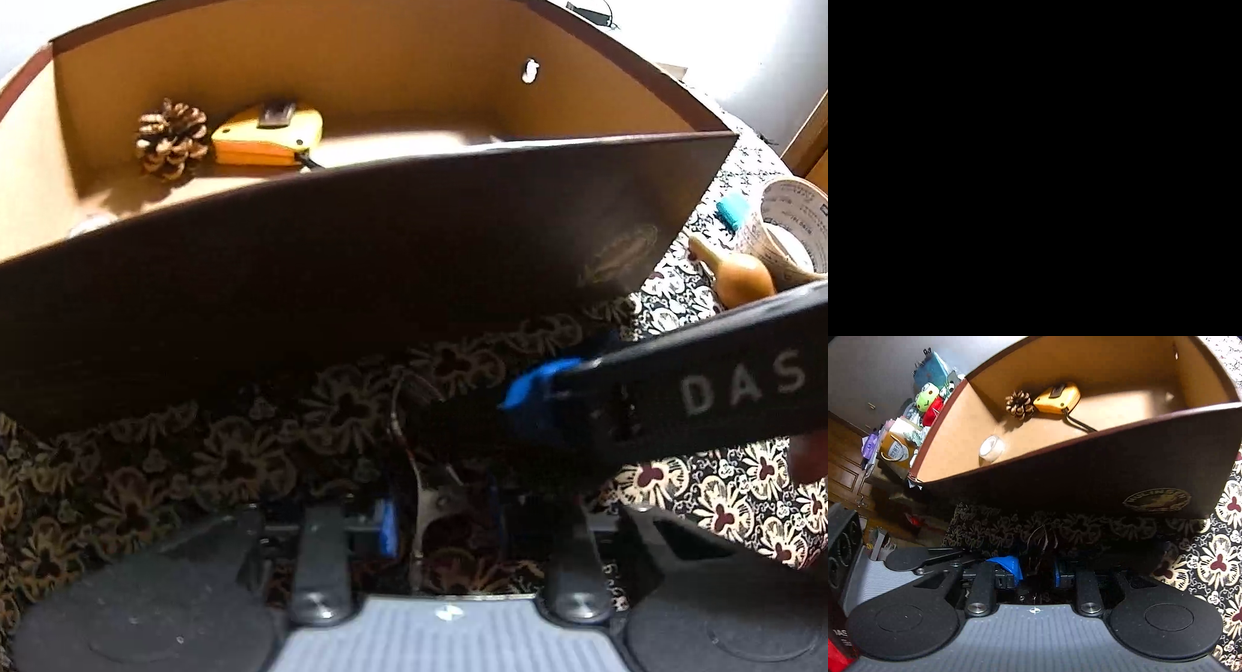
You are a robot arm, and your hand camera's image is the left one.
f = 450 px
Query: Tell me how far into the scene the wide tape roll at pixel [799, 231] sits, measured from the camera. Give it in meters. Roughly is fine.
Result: Approximately 0.24 m
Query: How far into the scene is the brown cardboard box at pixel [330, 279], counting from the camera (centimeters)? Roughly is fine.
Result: Approximately 12 cm
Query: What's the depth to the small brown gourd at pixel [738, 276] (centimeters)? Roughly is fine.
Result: Approximately 22 cm
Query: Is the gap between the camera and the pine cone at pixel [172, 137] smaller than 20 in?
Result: Yep
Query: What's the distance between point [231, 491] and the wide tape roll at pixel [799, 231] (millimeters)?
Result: Approximately 397 mm
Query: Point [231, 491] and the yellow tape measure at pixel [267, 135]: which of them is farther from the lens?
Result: The yellow tape measure at pixel [267, 135]
